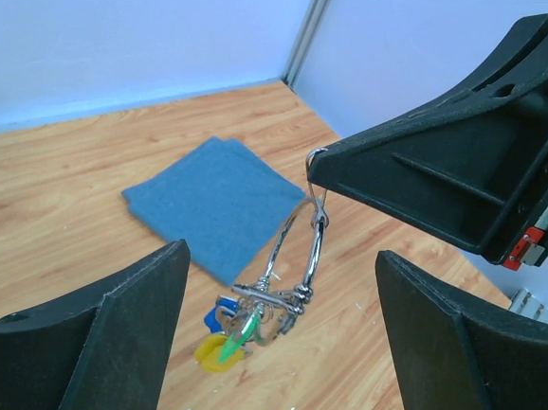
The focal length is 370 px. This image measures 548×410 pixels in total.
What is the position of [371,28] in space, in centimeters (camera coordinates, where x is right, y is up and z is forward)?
(20.5, 37.3, 77.7)

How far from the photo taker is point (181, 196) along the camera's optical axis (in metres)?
0.58

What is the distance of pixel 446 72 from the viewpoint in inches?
27.42

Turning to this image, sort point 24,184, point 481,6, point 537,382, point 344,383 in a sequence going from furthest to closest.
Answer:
point 481,6, point 24,184, point 344,383, point 537,382

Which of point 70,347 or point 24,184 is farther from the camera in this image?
point 24,184

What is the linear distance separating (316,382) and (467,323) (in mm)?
452

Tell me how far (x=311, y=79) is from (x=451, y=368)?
3.037 ft

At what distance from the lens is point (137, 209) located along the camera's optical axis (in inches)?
21.15

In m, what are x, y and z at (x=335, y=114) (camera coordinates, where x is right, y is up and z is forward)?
(0.151, 0.224, 0.913)

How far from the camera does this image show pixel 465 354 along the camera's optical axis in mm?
73

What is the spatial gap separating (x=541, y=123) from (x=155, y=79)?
0.70 m

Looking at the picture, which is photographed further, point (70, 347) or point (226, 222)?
point (226, 222)

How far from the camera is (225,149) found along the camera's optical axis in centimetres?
67.9

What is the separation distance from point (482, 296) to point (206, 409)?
0.54 metres

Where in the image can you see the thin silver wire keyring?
(295,248)

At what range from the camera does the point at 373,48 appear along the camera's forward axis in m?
0.79

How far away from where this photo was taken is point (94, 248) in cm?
49.7

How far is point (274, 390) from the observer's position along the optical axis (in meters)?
0.45
